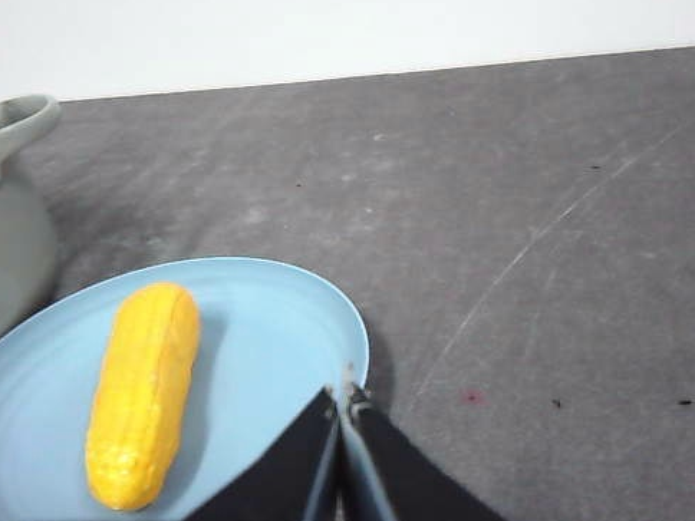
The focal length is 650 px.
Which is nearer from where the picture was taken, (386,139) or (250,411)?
(250,411)

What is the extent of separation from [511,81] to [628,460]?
499 millimetres

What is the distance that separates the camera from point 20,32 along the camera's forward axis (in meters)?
0.78

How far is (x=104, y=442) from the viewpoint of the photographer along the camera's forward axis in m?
0.25

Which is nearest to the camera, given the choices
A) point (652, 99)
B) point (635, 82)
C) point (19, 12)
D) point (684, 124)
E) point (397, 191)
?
point (397, 191)

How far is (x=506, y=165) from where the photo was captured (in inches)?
19.96

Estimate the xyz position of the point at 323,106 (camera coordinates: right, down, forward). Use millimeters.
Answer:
(-25, -162, 686)

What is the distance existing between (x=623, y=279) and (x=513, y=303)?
0.211ft

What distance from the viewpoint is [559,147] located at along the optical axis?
52.3 cm

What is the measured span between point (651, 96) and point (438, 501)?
592mm

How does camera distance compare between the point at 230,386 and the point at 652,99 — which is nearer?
the point at 230,386

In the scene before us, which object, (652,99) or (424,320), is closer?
(424,320)

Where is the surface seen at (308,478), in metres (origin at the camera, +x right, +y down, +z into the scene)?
(-0.006, 0.031, 0.090)

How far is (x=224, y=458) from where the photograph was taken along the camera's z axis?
0.28 m

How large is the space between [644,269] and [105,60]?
67.2cm

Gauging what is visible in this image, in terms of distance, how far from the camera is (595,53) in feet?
2.33

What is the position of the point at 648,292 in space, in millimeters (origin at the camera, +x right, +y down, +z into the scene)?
(161, 17, 349)

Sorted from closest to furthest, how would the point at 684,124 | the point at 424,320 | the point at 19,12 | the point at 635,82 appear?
the point at 424,320
the point at 684,124
the point at 635,82
the point at 19,12

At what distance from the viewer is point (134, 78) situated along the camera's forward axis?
801 mm

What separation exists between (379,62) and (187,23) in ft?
0.74

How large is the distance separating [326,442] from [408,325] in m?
0.25

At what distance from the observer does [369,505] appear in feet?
0.30

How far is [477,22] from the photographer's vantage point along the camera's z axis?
27.93 inches
